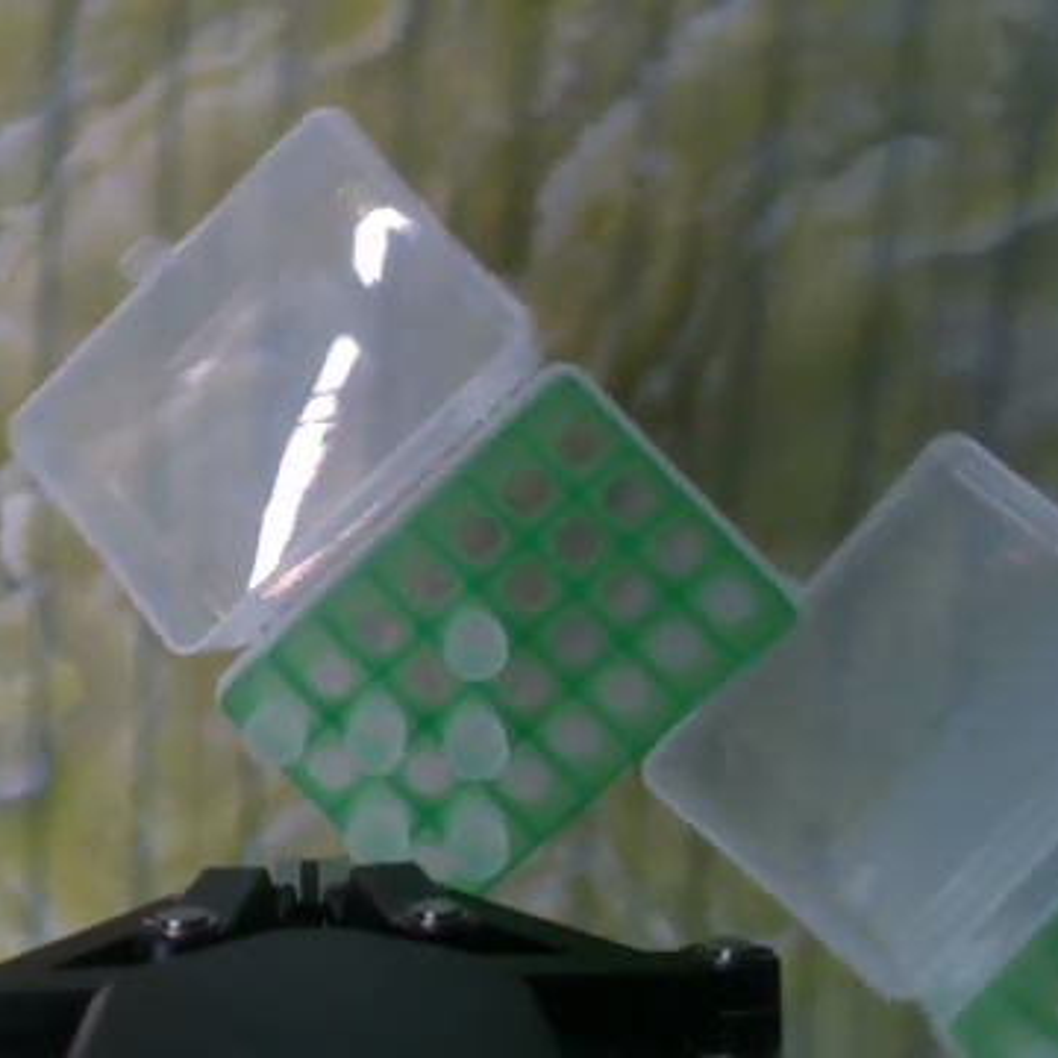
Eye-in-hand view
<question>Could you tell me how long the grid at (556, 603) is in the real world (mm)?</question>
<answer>about 119 millimetres</answer>
